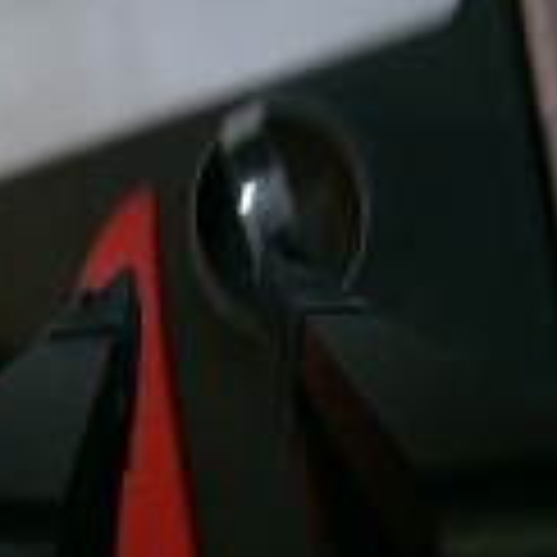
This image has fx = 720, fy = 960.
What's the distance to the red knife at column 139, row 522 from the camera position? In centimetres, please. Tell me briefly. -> It's about 27.7 cm away.
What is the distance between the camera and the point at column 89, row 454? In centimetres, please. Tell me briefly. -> About 8.9 cm.
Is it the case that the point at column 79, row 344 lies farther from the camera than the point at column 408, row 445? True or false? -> true
